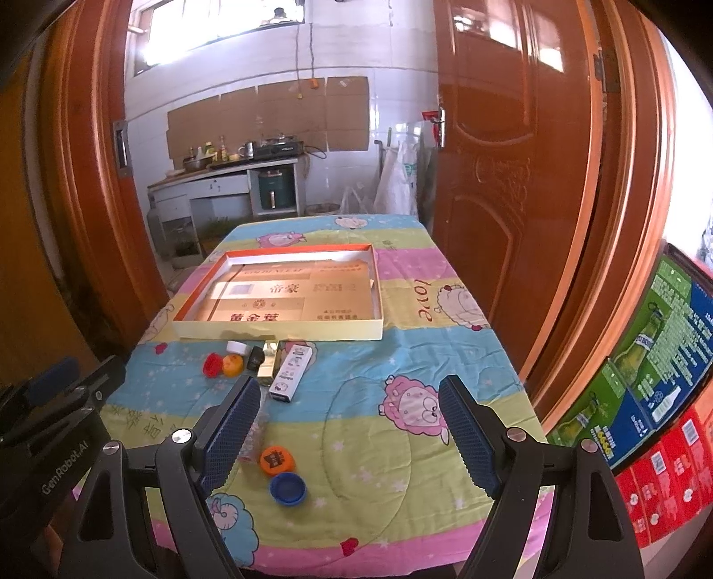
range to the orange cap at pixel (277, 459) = 21.0 centimetres
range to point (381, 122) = 186.5 centimetres
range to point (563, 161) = 38.4 centimetres
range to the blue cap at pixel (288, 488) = 19.1 centimetres
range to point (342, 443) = 23.6 centimetres
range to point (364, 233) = 65.8 centimetres
